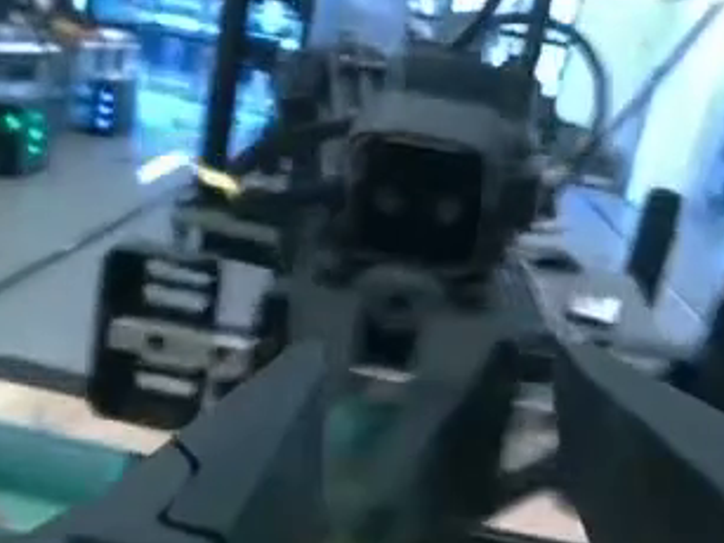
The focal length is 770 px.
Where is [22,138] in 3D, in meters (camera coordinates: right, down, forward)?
(-2.239, -0.881, 5.027)

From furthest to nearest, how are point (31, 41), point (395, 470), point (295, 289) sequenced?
point (31, 41) → point (295, 289) → point (395, 470)

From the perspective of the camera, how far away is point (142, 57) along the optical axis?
5.400 metres

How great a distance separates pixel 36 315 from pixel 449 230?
3.238 metres

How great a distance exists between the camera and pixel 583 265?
5.171 ft

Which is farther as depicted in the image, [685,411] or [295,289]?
[295,289]

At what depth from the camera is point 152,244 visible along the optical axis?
0.835ft

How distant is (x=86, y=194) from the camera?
197.63 inches

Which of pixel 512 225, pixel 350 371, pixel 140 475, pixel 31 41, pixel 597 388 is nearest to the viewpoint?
pixel 140 475

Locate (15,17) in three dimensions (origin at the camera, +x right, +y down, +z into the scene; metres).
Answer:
(-2.222, -1.627, 4.854)

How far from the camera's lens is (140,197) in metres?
5.100

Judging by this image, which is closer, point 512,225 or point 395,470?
point 395,470

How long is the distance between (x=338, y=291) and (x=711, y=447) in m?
0.150

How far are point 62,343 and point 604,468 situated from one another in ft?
10.300

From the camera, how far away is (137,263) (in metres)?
0.250

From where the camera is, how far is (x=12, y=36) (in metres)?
4.871

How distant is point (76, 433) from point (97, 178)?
4.893m

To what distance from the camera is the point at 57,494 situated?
0.666 metres

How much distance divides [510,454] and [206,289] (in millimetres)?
110

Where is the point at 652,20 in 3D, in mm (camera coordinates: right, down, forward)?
(1649, -1428, 4253)

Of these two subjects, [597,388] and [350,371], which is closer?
[597,388]

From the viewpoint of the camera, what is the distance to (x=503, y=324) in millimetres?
209

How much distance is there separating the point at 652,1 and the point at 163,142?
3412 millimetres
